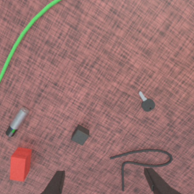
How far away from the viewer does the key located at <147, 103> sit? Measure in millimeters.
Maybe 314 millimeters.
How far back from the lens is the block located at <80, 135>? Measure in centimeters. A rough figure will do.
The camera is 30 centimeters from the block located at <80, 135>.
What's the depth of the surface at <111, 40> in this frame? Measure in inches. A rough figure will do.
The surface at <111, 40> sits about 11 inches away.
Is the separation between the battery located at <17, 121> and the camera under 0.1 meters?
no
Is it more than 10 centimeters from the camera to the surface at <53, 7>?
yes
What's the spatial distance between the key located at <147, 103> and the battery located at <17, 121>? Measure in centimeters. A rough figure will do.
roughly 26 centimeters
